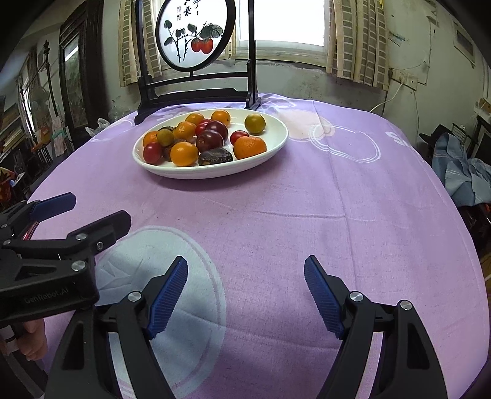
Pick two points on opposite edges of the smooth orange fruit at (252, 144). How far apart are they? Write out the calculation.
Actual size: about 4.2 cm
Edge pixels: (233, 150), (264, 142)
Size in the image = sqrt((264 - 233)^2 + (150 - 142)^2) = 32 px
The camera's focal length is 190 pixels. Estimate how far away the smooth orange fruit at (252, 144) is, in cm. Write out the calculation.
Distance = focal length * actual size / size in the image = 190 * 4.2 / 32 = 24.9 cm
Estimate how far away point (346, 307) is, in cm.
6.8
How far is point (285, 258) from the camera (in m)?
0.163
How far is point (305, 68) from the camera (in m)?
0.784
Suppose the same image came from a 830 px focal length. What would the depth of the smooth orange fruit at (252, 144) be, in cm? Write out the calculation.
Distance = focal length * actual size / size in the image = 830 * 4.2 / 32 = 108.9 cm
